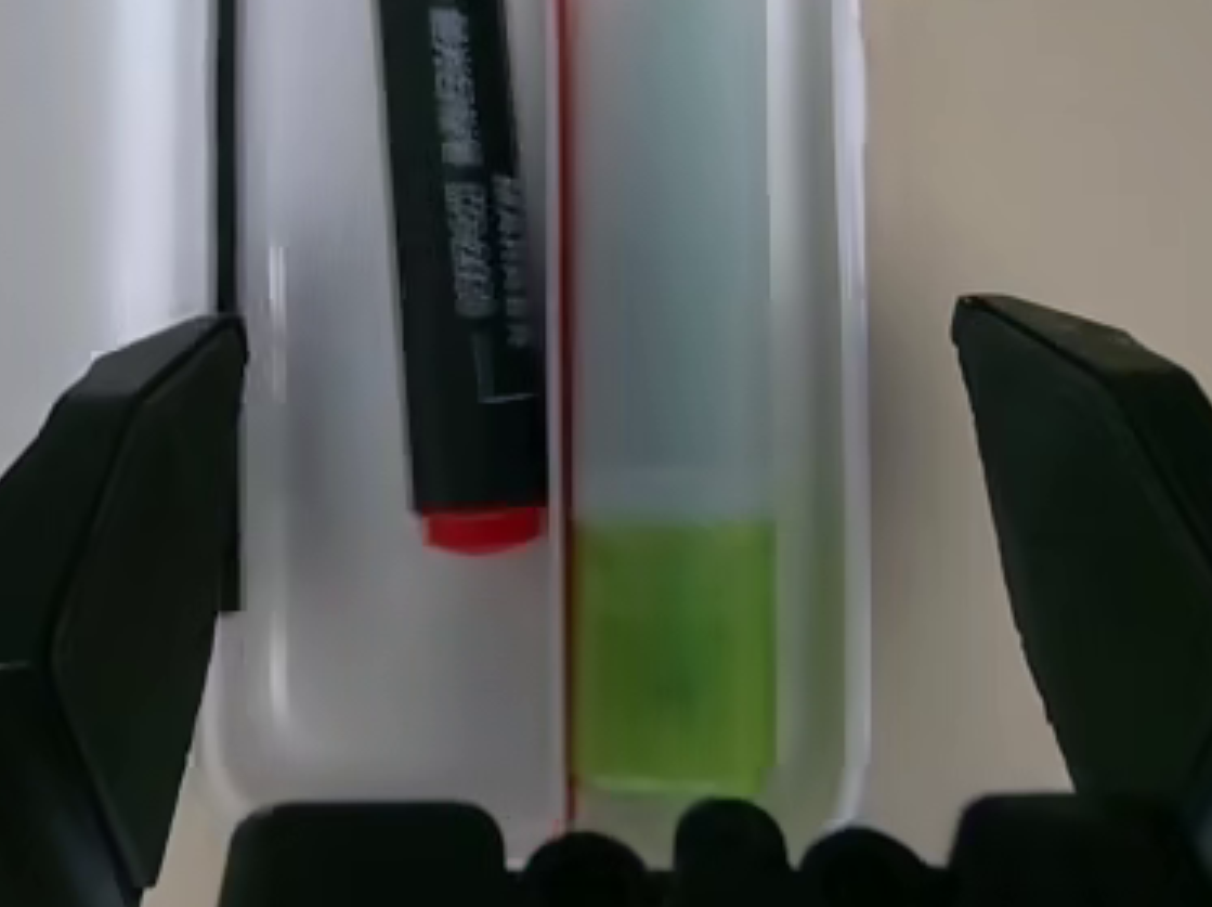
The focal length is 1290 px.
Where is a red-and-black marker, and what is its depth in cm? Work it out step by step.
Pixel: (459, 203)
Edges: (386, 95), (509, 86)
Size in the image = √((509 - 386)² + (95 - 86)²) = 123 px
Real size ≈ 1.6 cm
Distance = focal length · real size / size in the image = 1290 · 1.6 / 123 = 16.8 cm
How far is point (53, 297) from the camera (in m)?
0.160
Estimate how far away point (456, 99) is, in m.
0.165
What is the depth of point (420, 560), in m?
0.173
